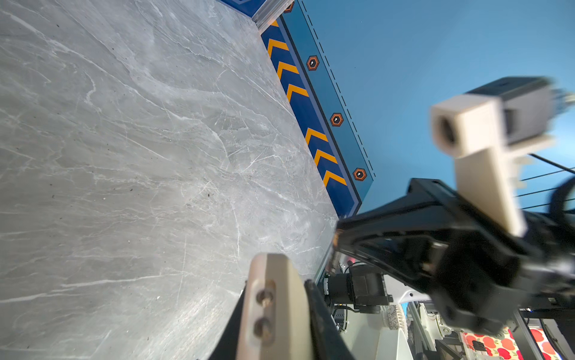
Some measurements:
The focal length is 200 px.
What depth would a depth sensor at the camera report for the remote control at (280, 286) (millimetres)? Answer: 64mm
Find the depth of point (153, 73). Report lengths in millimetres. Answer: 322mm
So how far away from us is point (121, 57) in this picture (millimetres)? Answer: 288mm
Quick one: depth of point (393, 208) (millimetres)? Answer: 165mm
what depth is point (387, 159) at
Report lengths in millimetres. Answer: 661mm
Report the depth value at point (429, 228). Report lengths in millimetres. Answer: 142mm
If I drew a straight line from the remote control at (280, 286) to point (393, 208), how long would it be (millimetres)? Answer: 137mm
